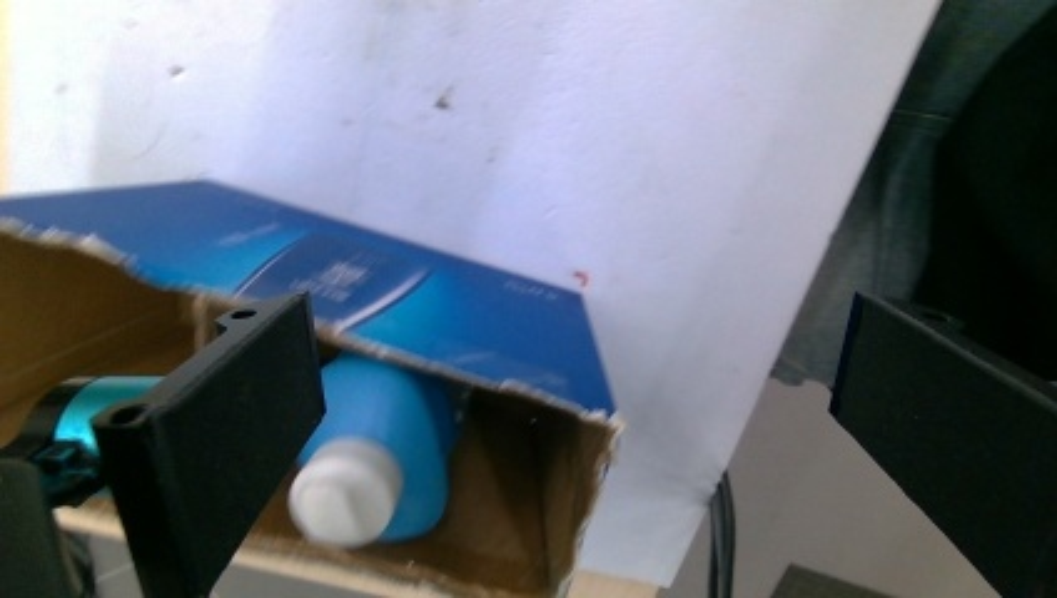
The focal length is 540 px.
Input: Width of the white cap please.
Output: Roughly 3.1 cm.
Input: What distance separates the white cap at (347,487) from the box at (130,260)?
Output: About 11.3 cm apart.
